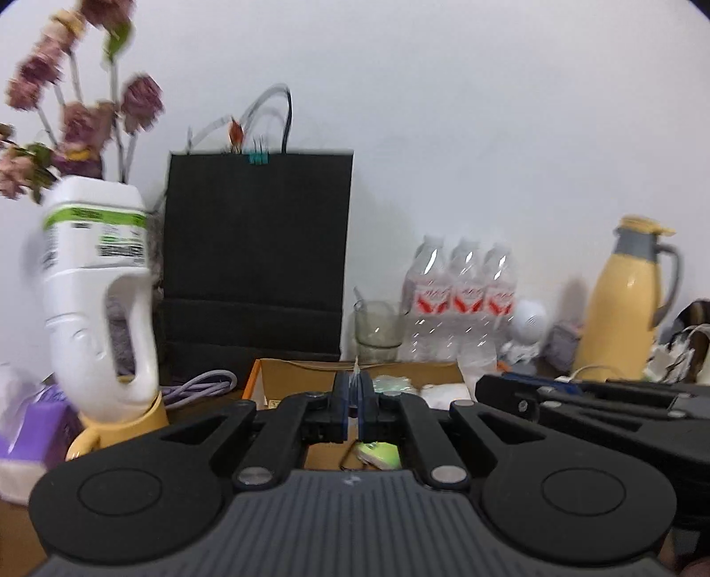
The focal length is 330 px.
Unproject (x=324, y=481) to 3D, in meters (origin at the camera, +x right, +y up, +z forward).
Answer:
(-0.006, -0.036, 0.058)

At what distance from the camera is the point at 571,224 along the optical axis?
0.54 meters

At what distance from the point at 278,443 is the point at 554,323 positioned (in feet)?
2.24

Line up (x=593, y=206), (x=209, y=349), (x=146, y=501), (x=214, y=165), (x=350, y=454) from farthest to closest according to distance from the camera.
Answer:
(x=593, y=206), (x=209, y=349), (x=214, y=165), (x=350, y=454), (x=146, y=501)

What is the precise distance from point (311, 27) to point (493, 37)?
323 millimetres

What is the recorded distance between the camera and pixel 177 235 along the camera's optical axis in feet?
1.27

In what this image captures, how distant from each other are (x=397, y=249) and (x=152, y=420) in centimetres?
42.3

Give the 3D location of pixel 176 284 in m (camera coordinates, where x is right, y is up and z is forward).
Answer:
(-0.240, 0.018, 0.404)

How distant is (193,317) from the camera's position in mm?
418

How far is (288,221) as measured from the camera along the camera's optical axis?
396mm

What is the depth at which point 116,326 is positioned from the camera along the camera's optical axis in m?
0.40

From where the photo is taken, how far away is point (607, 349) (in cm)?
40.3

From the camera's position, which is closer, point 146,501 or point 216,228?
point 146,501

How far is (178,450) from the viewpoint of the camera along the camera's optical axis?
0.201ft

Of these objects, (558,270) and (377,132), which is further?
(558,270)

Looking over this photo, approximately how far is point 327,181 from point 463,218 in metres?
0.25

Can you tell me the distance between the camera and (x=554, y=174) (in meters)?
0.51

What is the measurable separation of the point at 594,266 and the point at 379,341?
49.5 cm

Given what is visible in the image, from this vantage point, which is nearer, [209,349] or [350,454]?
[350,454]

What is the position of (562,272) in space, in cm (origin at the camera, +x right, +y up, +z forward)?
(41.6, 4.9, 56.5)

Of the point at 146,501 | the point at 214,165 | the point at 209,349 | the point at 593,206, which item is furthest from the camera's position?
the point at 593,206

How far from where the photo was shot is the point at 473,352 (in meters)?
0.57

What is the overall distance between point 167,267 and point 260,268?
0.442 feet
